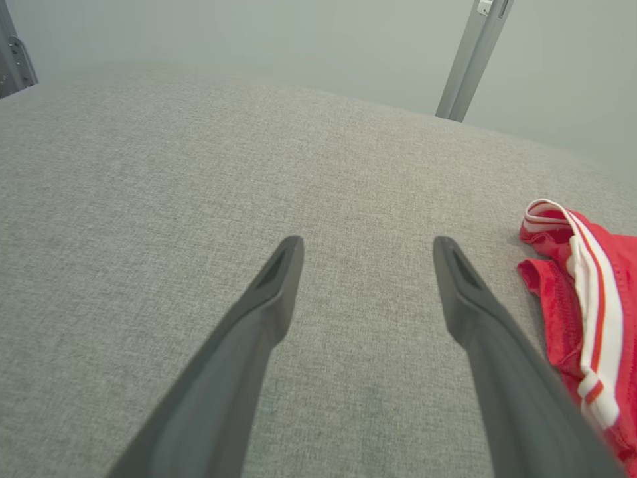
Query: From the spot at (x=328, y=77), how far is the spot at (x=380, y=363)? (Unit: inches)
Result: 27.0
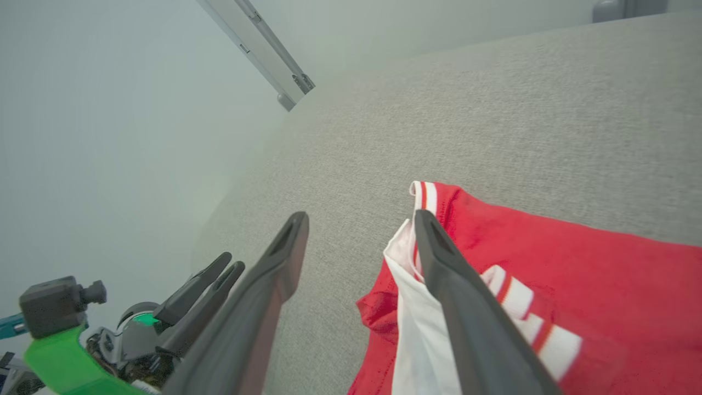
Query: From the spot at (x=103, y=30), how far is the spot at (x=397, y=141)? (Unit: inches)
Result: 32.7
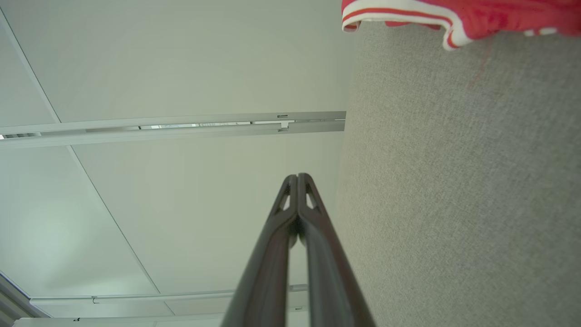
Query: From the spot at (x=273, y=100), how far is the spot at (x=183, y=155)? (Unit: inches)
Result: 15.5
